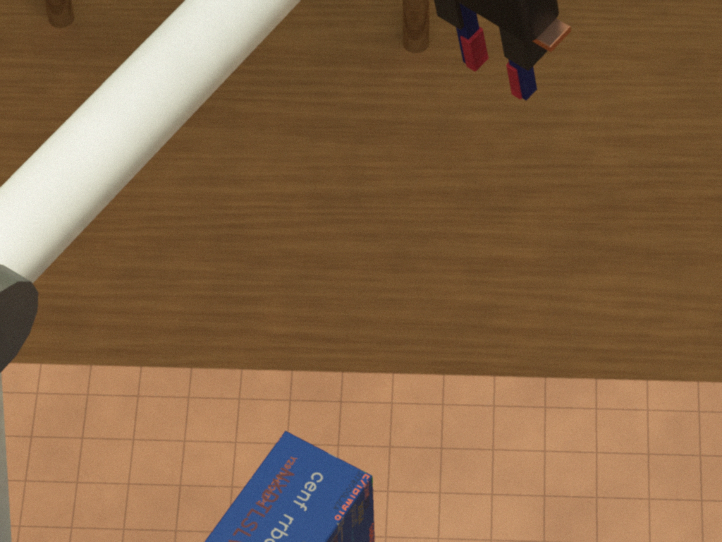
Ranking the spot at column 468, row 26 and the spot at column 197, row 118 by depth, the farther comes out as the spot at column 197, row 118.
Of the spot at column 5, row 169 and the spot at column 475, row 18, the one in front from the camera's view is the spot at column 475, row 18.
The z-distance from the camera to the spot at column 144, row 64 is 1.4 m.
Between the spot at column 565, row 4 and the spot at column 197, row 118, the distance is 0.4 m.
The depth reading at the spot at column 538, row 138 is 2.8 m.
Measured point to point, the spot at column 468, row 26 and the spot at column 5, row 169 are 1.2 m apart.
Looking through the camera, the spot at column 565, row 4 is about 2.9 m away.
